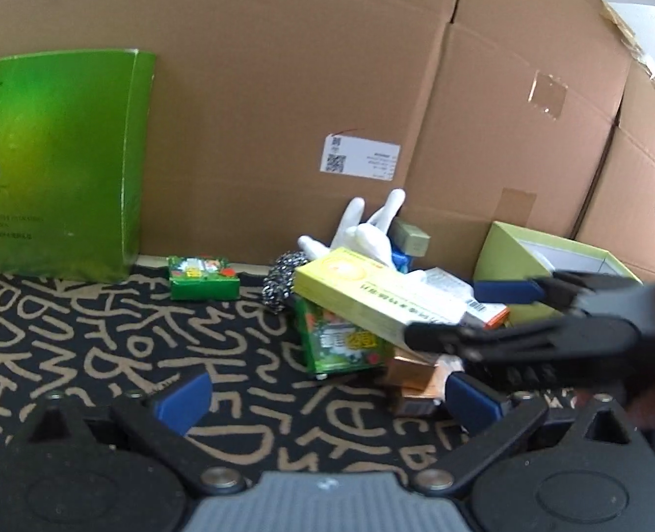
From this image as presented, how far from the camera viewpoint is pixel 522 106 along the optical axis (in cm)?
37.2

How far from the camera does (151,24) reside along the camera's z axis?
0.828 ft

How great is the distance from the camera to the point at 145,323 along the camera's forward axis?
0.270 m

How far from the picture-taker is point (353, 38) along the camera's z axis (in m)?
0.301

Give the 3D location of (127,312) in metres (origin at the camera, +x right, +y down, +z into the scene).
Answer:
(-0.169, 0.037, 0.274)

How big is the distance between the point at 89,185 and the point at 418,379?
299 mm

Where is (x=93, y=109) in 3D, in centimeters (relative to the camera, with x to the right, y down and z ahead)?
(-17.9, -12.3, 22.1)

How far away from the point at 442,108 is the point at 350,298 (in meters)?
0.246

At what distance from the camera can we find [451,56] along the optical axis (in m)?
0.326

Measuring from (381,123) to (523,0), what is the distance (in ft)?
0.822

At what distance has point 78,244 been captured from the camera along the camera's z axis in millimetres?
274

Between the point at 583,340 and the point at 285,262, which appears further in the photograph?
the point at 285,262

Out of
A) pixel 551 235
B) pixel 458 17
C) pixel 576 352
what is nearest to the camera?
pixel 576 352

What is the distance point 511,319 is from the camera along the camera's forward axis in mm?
393

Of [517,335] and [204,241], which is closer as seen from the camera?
[517,335]

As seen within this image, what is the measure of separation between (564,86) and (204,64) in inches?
17.17

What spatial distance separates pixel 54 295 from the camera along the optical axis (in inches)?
10.30

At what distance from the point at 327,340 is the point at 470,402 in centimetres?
16.7

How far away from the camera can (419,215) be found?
0.420m

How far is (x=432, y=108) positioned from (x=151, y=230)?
1.068 ft

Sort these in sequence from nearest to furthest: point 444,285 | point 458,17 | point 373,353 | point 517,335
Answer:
point 517,335
point 373,353
point 458,17
point 444,285

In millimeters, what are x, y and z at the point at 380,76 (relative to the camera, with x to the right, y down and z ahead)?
(52, -190, 327)

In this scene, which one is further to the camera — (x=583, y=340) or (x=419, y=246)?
(x=419, y=246)
